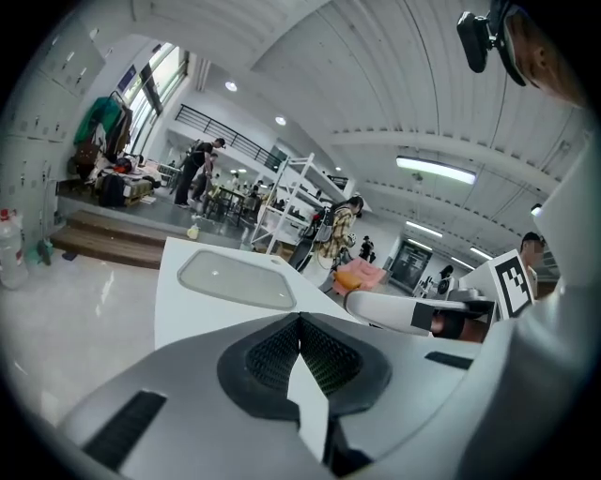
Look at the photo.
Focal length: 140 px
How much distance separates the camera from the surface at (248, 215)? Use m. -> 4.593 metres
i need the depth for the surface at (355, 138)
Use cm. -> 202.4 centimetres
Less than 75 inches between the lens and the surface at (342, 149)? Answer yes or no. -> No
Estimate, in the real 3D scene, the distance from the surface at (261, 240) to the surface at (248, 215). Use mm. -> 2620 millimetres
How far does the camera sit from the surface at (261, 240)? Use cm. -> 235.8 centimetres
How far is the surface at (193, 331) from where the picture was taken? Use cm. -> 20.1 centimetres
